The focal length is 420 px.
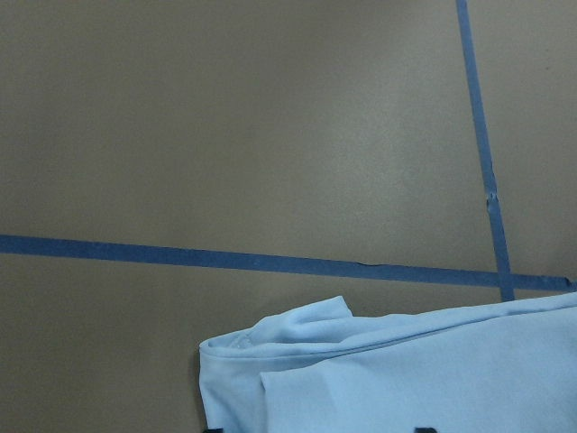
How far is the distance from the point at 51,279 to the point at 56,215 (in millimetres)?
38

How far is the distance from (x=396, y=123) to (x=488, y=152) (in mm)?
74

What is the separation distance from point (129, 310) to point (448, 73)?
11.47 inches

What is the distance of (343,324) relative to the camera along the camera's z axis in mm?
237

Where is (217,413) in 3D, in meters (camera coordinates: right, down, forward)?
(-0.037, 0.101, 0.217)

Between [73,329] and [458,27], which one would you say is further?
[458,27]

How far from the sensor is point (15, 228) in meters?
0.236

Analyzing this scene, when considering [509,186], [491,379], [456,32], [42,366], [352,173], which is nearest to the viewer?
[42,366]

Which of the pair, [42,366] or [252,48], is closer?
[42,366]

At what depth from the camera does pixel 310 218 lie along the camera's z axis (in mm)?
268

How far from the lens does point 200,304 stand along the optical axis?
0.238 m

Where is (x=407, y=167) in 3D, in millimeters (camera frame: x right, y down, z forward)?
(84, -37, 297)

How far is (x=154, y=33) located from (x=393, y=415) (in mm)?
290

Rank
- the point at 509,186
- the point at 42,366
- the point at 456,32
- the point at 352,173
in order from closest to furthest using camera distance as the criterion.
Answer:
the point at 42,366, the point at 352,173, the point at 509,186, the point at 456,32

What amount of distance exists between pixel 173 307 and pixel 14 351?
0.266 ft

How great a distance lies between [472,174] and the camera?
0.306 metres

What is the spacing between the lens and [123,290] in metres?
0.232

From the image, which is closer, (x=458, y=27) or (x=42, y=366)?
(x=42, y=366)

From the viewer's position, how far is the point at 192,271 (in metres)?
0.243

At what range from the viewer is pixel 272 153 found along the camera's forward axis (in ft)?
0.923

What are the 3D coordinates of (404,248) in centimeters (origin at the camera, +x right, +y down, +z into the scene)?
(7.6, 1.9, 27.5)

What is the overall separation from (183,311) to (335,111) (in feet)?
0.568

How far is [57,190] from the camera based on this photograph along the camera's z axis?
24.7cm
